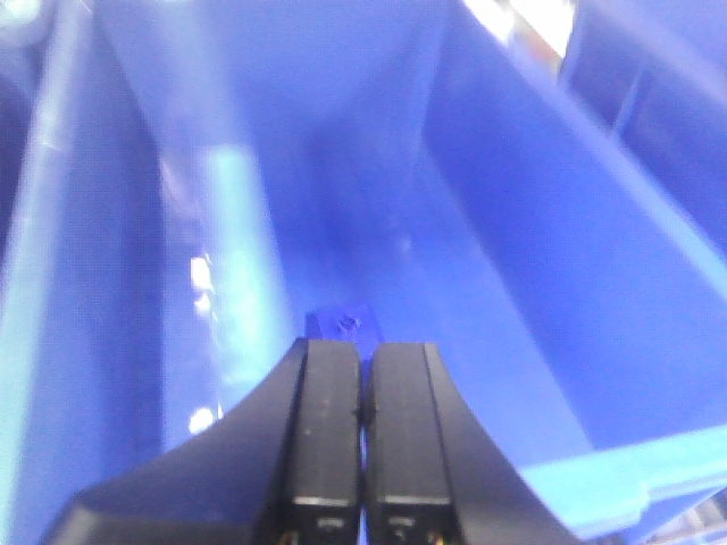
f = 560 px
point (18, 335) or point (172, 385) in front ... point (18, 335)
point (541, 150) depth estimate ... 42.0 cm
deeper of point (471, 366) and point (276, 164) ... point (276, 164)
point (274, 325) observed depth ... 45.1 cm
point (692, 379) z distance from camera ... 31.1 cm
measured distance point (276, 164) to point (541, 150) ... 28.8 cm
